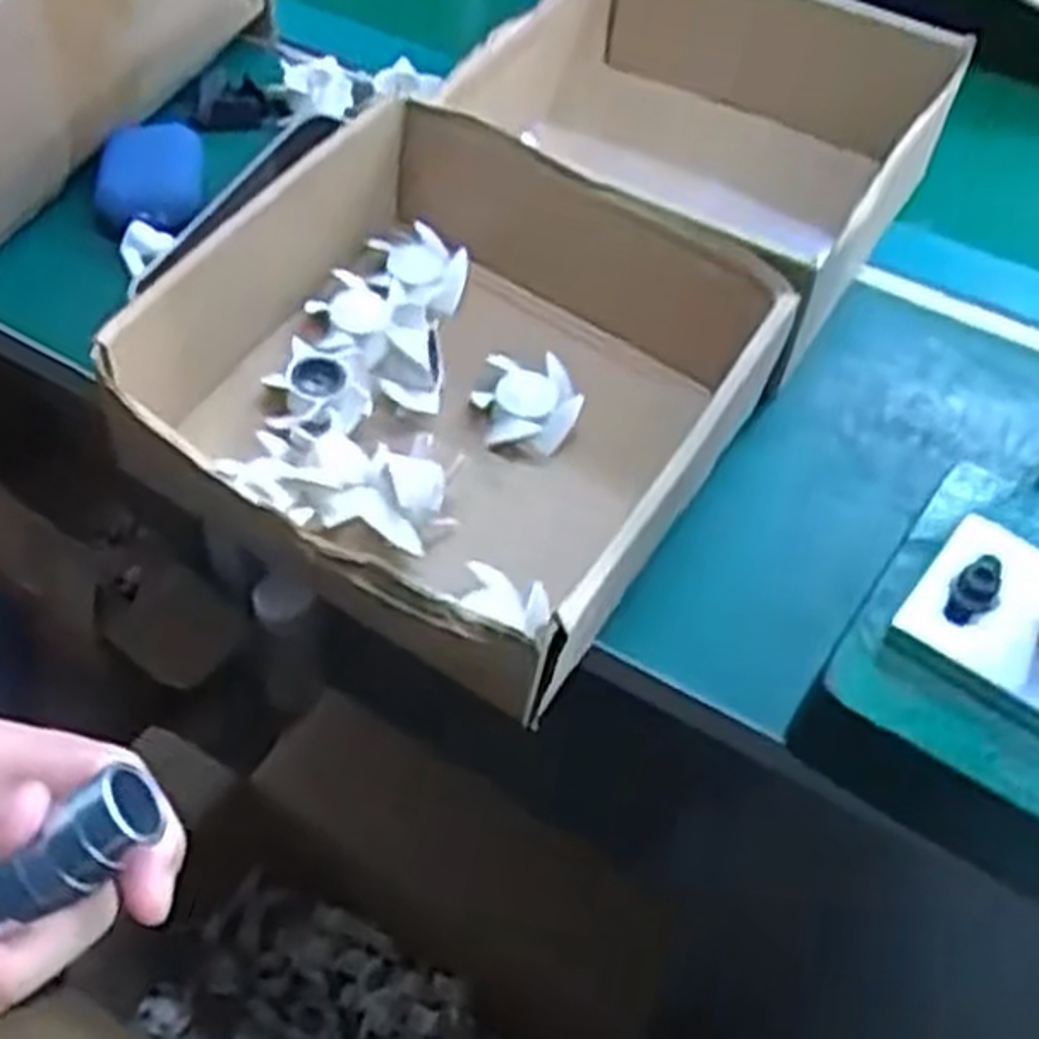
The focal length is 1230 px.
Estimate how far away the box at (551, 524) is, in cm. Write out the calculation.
Edges: (120, 310), (604, 627)
Actual size ≈ 22.1 cm
Size in pixels = √((604 − 120)² + (627 − 310)²) = 579 px
Depth = focal length × actual size ÷ size in pixels = 1230 × 22.1 ÷ 579 = 46.9 cm
